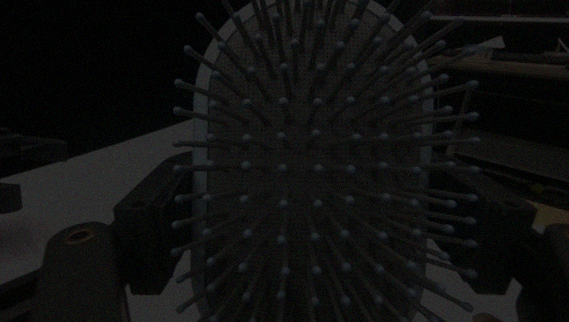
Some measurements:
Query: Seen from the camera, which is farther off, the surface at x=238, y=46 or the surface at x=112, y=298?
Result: surface at x=238, y=46
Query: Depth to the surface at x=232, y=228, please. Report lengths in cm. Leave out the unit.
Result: 8.9
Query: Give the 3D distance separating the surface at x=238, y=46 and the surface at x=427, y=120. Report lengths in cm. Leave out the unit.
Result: 6.2
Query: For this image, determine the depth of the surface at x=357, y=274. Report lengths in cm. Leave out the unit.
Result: 8.3
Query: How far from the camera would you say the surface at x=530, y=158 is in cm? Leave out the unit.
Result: 140.1
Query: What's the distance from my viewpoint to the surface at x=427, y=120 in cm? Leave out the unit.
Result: 8.5
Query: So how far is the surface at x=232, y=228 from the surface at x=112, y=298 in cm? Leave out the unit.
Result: 4.4
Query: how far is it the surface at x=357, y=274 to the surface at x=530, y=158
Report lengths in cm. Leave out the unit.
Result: 176.5
